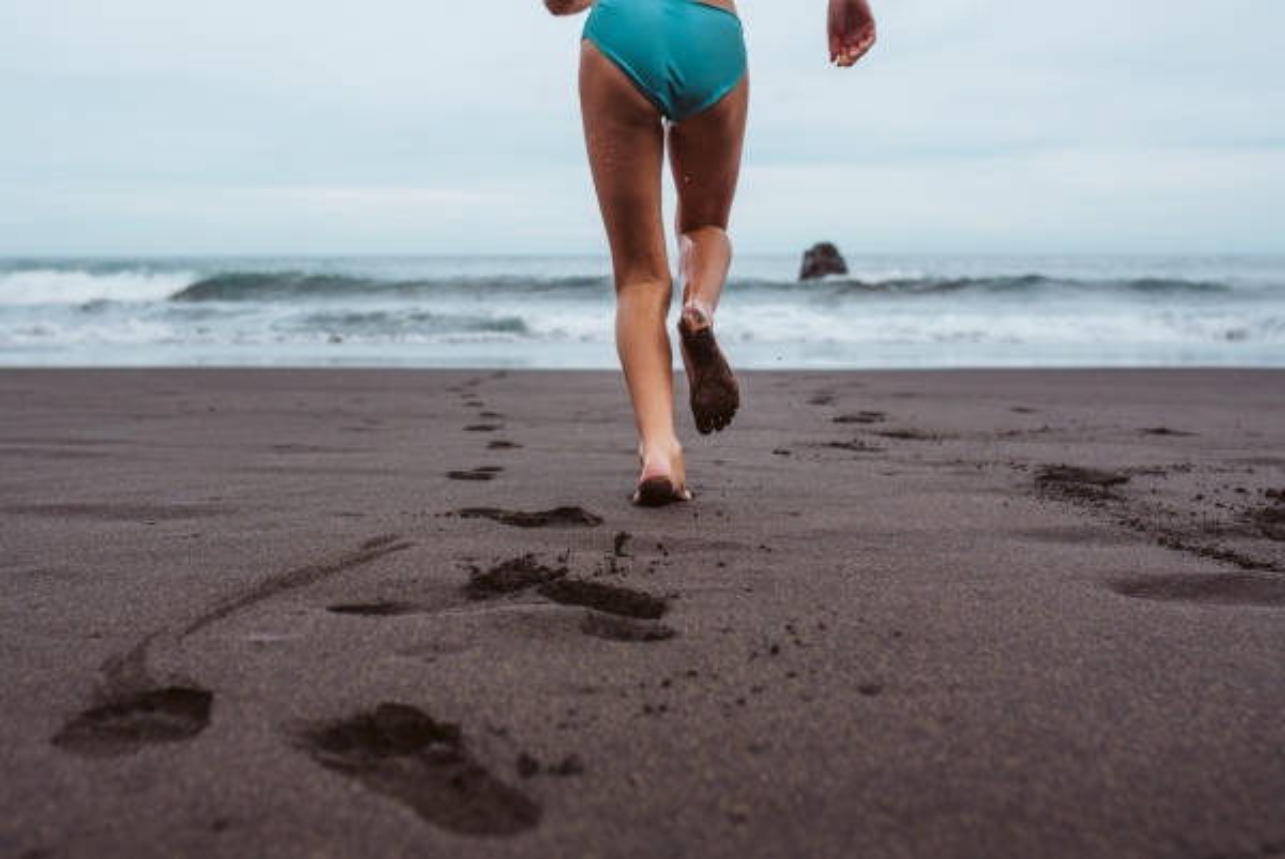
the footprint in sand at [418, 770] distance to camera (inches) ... 34.7
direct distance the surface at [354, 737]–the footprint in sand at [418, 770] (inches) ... 2.8
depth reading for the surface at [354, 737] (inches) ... 36.1
